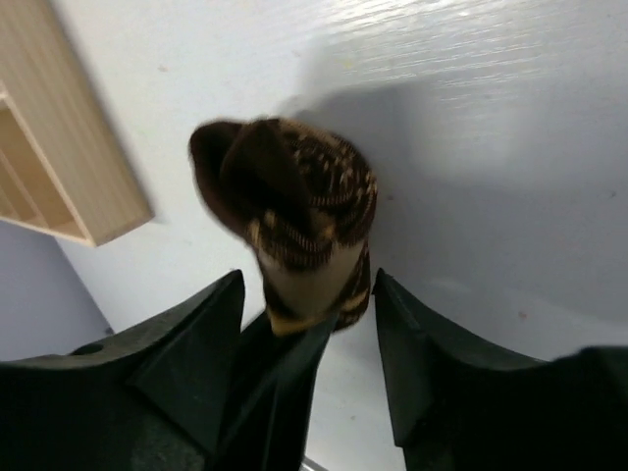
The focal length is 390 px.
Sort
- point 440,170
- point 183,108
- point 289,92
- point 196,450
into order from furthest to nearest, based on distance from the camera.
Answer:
point 183,108
point 289,92
point 440,170
point 196,450

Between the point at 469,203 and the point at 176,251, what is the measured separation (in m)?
0.257

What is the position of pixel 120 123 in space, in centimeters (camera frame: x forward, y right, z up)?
(27.0, -14.2, 7.8)

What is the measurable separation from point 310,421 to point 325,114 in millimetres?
267

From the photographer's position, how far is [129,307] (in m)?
0.525

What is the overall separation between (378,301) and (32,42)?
27.3 centimetres

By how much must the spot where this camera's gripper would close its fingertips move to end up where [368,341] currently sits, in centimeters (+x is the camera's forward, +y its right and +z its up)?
(6.6, 3.1, -4.2)

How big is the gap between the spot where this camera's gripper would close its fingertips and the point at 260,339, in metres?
0.030

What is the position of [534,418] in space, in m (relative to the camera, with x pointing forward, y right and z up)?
(0.043, 0.024, -0.021)

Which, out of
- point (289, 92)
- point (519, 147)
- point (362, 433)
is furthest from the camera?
point (362, 433)

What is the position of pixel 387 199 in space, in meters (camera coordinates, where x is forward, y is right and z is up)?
(0.158, 0.027, 0.014)

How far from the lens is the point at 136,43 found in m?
0.211

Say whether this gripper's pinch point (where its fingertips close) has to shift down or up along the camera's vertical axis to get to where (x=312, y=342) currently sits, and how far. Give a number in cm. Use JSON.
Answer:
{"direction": "down", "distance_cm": 2.6}

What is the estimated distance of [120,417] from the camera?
2.39 inches

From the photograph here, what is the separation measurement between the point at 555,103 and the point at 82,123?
11.38 inches

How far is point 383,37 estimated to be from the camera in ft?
0.412

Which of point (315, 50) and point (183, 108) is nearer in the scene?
point (315, 50)

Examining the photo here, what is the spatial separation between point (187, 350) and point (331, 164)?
0.247 feet

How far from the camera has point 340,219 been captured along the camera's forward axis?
127mm

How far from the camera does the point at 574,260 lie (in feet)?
0.403

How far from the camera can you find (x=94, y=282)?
1.924 feet

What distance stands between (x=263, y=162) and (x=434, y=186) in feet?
0.212

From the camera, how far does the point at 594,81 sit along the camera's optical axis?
0.098 metres

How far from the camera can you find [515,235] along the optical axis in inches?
5.16

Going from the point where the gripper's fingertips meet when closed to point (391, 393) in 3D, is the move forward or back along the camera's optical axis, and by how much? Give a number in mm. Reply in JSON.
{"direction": "back", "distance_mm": 32}

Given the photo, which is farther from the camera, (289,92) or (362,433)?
(362,433)

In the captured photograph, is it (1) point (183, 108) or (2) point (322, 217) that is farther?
(1) point (183, 108)
